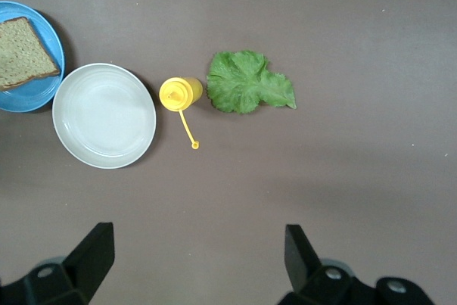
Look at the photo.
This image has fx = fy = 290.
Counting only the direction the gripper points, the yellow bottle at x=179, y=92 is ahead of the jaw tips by 239 millimeters.
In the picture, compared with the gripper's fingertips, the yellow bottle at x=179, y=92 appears higher.
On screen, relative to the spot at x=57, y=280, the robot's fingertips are higher.
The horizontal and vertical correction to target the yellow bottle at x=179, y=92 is 43 millimeters to the left and 75 millimeters up.
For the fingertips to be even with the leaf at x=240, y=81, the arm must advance 372 millimeters.
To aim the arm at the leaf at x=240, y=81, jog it 48 millimeters to the right and 94 millimeters up.
